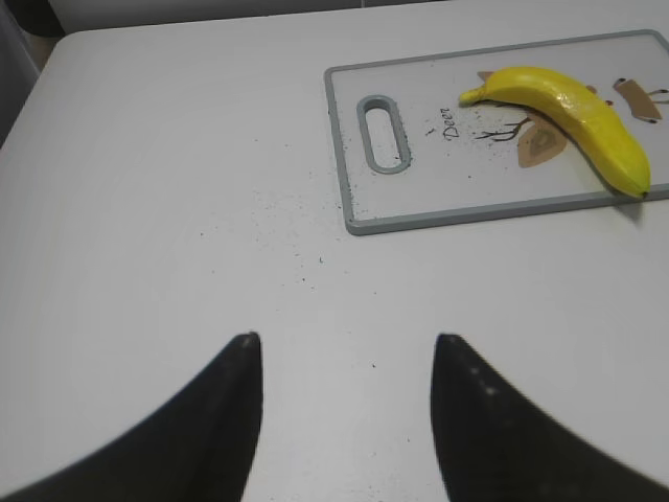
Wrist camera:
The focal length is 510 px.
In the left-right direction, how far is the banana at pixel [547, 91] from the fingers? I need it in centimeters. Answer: right by 18.4 centimeters
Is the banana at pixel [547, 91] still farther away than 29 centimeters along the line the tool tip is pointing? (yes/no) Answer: yes
